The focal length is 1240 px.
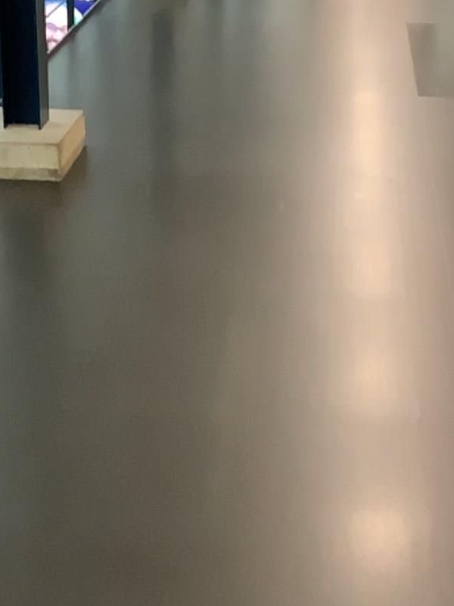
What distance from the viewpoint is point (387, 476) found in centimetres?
284

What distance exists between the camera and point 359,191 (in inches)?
179

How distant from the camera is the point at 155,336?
3.45 m

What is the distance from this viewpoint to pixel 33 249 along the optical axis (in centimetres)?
401

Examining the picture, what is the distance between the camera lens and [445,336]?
3.50 m

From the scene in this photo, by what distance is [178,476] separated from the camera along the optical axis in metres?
2.79

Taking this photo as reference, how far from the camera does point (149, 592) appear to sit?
7.92 ft
